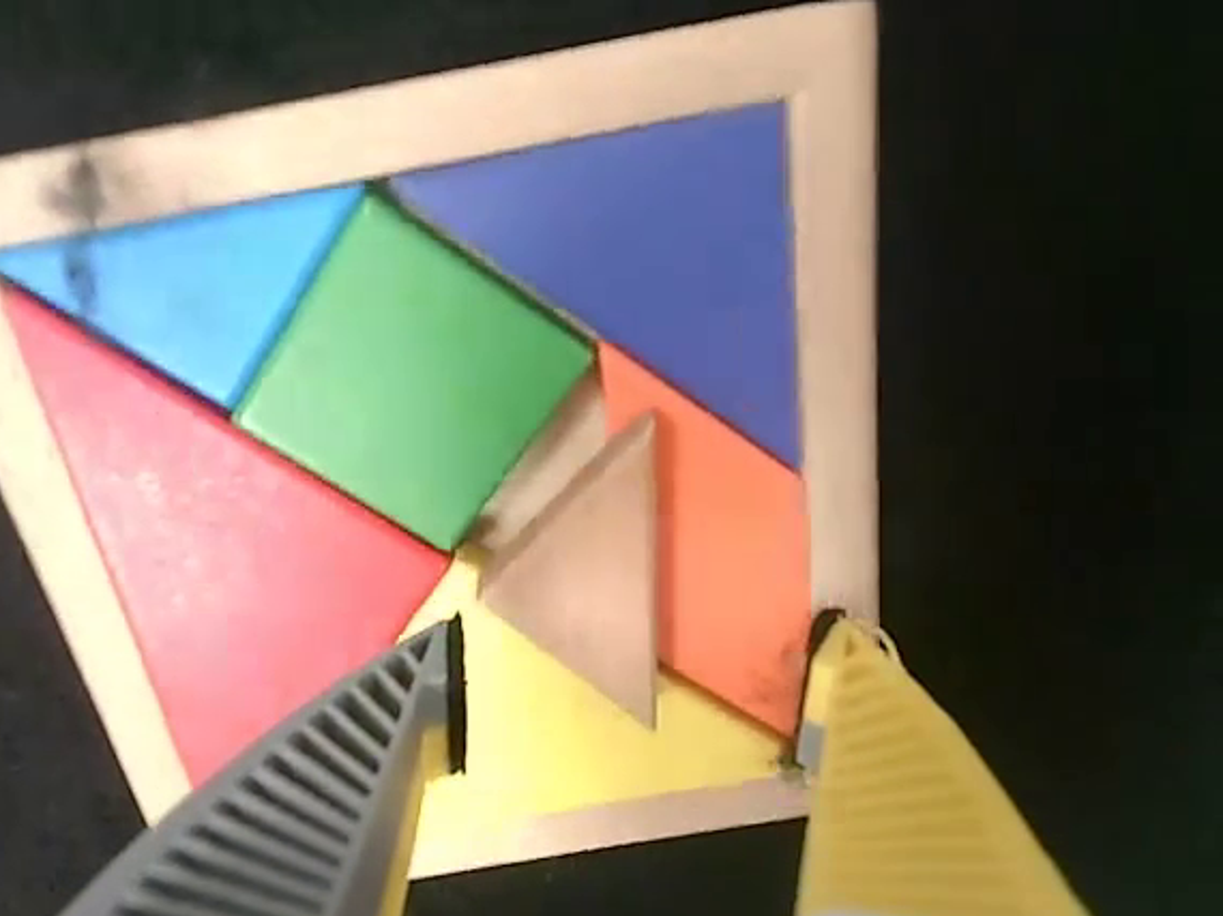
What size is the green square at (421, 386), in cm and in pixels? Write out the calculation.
True size ≈ 3.6 cm
Edge pixels: (300, 304), (520, 453)
Size in the image = √((520 - 300)² + (453 - 304)²) = 266 px
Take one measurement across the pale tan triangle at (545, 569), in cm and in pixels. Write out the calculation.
True size ≈ 2.5 cm
Edge pixels: (485, 569), (655, 569)
Size in the image = 655 - 485 = 170 px
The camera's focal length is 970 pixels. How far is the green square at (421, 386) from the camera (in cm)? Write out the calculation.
Depth = focal length · true size / size in the image = 970 · 3.6 / 266 = 13.1 cm
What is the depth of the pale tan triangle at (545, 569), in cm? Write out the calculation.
Depth = focal length · true size / size in the image = 970 · 2.5 / 170 = 14.3 cm
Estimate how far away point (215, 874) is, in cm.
8.5
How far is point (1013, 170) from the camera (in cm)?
12.6
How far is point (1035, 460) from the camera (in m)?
0.143
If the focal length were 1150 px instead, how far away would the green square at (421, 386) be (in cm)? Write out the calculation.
Depth = focal length · true size / size in the image = 1150 · 3.6 / 266 = 15.6 cm
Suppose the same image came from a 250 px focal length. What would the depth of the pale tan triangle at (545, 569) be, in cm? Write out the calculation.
Depth = focal length · true size / size in the image = 250 · 2.5 / 170 = 3.7 cm
